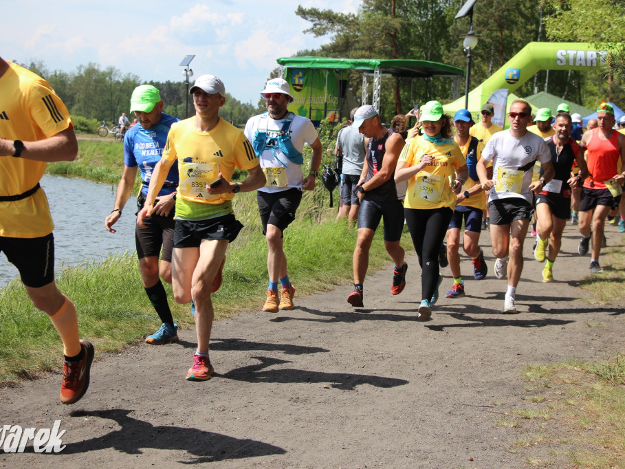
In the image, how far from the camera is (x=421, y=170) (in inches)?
276

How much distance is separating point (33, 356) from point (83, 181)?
97.5ft

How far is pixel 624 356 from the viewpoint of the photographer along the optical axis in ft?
18.2

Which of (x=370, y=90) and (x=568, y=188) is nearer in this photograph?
(x=568, y=188)

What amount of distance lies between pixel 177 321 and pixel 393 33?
45888 millimetres

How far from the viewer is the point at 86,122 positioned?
2338 inches

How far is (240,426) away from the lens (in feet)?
13.5

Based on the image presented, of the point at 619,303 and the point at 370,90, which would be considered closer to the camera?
the point at 619,303

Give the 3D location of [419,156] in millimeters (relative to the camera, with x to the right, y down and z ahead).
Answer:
(1074, -782, 7078)

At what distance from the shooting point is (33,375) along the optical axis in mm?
4810

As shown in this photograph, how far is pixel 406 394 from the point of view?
4.75 m

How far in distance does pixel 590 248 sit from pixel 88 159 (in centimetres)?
3196

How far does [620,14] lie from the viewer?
9405 mm

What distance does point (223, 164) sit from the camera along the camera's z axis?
16.5 feet

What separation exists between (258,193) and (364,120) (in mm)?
1275

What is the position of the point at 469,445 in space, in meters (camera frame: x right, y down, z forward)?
(0.86, 1.16, 3.88)

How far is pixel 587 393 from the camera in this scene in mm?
4705

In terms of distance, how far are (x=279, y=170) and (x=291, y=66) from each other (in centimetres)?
2116

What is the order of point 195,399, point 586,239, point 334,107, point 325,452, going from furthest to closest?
1. point 334,107
2. point 586,239
3. point 195,399
4. point 325,452

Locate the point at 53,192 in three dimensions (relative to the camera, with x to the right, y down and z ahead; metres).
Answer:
(-9.51, -1.55, 25.82)

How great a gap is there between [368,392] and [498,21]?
5279 centimetres

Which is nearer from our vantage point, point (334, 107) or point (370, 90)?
point (334, 107)

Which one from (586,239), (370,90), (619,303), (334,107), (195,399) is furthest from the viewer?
(370,90)
